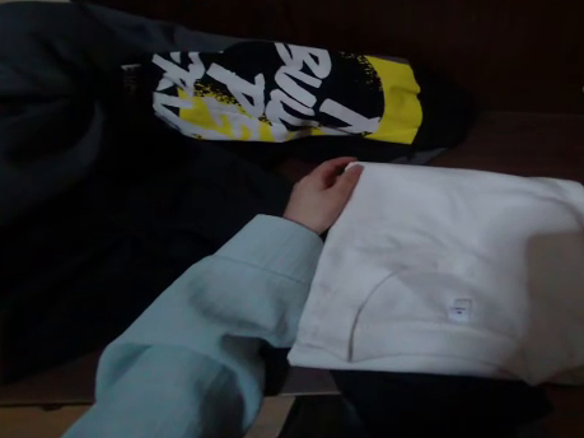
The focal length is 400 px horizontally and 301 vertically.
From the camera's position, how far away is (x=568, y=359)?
283mm

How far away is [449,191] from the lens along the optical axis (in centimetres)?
39.7

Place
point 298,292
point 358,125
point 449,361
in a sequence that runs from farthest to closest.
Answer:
point 358,125 → point 298,292 → point 449,361

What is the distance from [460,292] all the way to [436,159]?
221 millimetres

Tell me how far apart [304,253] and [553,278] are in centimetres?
21.9

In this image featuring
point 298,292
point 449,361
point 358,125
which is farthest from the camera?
point 358,125

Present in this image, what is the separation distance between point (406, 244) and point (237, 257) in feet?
0.462

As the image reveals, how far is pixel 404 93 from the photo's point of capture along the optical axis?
41.1 centimetres

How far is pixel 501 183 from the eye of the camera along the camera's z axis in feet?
1.265

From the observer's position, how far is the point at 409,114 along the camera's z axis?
0.428m

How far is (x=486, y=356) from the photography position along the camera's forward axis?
304 millimetres

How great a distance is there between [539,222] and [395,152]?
8.08 inches

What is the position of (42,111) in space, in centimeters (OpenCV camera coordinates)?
(-21.0, -13.3, 44.1)

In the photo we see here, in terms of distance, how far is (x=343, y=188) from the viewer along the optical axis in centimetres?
40.0

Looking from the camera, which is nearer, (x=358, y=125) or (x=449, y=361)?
(x=449, y=361)

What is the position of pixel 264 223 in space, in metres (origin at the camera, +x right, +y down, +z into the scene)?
(-0.020, 0.004, 0.385)

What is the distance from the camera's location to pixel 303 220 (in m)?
0.386

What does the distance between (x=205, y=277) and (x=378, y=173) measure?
195 millimetres

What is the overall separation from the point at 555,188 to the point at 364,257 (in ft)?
0.743

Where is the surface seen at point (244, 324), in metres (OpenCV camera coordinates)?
(-0.026, 0.095, 0.335)

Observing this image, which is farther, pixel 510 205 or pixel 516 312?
pixel 510 205

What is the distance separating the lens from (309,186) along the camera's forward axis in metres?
0.401

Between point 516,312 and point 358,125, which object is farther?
point 358,125
